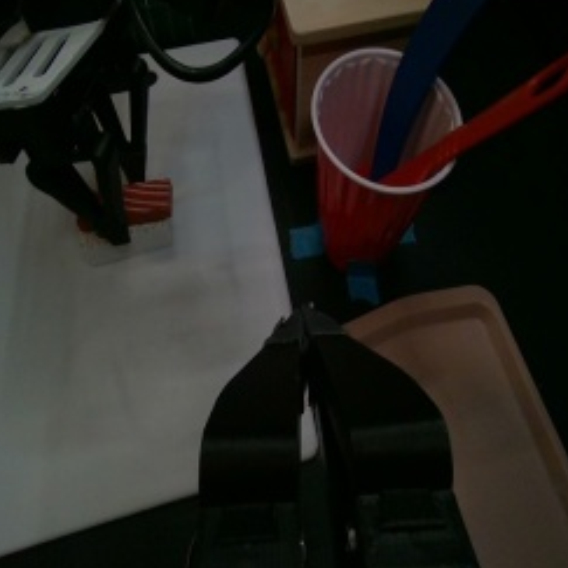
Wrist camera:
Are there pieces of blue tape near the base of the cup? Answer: Yes, there are.
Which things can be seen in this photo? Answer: There is a white board, a toy piece of sushi, a red cup holding blue and red utensils, a tan tray, a wooden box, blue tape and black robot grippers.
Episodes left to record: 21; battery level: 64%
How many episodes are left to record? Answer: 21 episodes
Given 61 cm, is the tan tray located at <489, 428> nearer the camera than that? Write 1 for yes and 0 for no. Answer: 1
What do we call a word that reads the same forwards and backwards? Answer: A word that reads the same in both directions is called a palindrome.
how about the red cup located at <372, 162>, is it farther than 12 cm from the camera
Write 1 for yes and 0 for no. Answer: 1
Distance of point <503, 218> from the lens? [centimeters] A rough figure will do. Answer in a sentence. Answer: From where the picture was taken, point <503, 218> is about 35 cm away.
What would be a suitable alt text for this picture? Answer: A dim view past a black gripper of another robot arm holding a toy sushi piece over a white board.
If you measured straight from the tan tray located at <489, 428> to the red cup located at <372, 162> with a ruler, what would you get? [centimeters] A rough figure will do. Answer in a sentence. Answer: The direct distance between the tan tray located at <489, 428> and the red cup located at <372, 162> works out to 18 cm.
